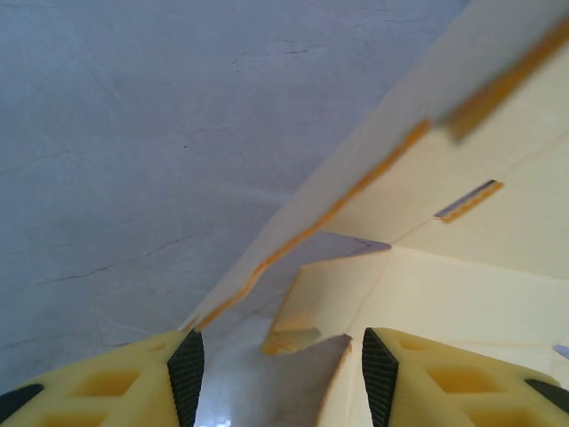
- How far would I have to move to get from the spot at pixel <319, 76> to the spot at pixel <136, 239> in a straight line? I need it in cm. A rough figure will do.
- roughly 9 cm
- The spot at pixel <47, 23> — depth? I need it in cm. A rough figure will do.
- roughly 10 cm
- I want to know how far the spot at pixel <147, 91> is from the camera. I need it in cm. A rough figure will do.
- roughly 11 cm
- Which has the lower depth value, the spot at pixel <136, 239> or the spot at pixel <483, 264>?
- the spot at pixel <136, 239>
- What's the straight distance from the spot at pixel <47, 23> over to the spot at pixel <420, 294>? I need it in cm. A rough figure will do.
- roughly 15 cm
- Estimate the camera's range to the spot at pixel <319, 76>. I need it in cm. A rough figure will do.
- roughly 14 cm
- Tell me if the spot at pixel <258, 248> is nearer to the camera than 9 cm. (yes/no)
- no
- What distance separates the spot at pixel <420, 294> from the camera? I need it in cm. A rough figure will do.
- roughly 14 cm
